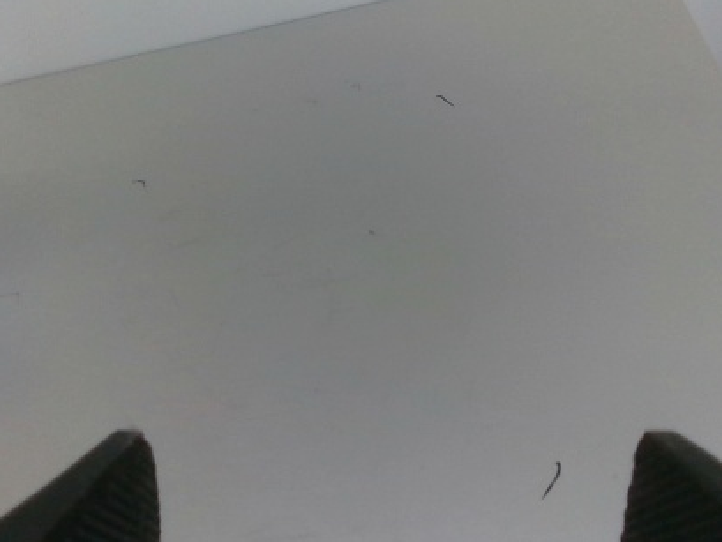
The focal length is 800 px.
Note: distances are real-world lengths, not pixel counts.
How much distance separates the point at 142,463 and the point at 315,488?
28.5cm

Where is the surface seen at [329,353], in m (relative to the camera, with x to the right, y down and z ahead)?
(-0.017, 0.045, 0.426)

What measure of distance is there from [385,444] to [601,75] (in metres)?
0.28

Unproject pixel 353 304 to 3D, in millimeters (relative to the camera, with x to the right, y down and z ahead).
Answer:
(-4, 19, 443)

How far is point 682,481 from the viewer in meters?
0.10

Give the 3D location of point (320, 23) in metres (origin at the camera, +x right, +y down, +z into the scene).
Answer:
(-0.031, -0.187, 0.607)

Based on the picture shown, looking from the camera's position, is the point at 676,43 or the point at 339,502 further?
the point at 676,43

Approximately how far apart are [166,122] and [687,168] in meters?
0.34

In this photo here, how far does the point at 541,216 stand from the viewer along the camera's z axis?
18.05 inches

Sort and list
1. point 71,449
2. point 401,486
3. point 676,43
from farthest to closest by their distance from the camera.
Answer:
point 676,43 > point 71,449 > point 401,486

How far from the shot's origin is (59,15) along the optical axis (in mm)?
588

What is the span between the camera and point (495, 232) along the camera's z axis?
18.02 inches

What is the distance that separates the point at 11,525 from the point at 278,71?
525 millimetres

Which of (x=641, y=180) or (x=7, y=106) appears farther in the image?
(x=7, y=106)

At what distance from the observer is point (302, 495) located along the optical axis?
381 millimetres

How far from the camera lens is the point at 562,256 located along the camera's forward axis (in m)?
0.44

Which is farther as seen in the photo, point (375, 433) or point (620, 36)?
point (620, 36)

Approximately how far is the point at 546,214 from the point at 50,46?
40.1 cm

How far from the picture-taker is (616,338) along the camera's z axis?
0.40 metres

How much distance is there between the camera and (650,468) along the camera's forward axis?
0.11 m

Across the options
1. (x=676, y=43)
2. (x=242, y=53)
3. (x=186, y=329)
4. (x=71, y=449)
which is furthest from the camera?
(x=242, y=53)

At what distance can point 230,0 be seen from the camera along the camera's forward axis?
593 mm

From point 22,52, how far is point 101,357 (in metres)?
0.29
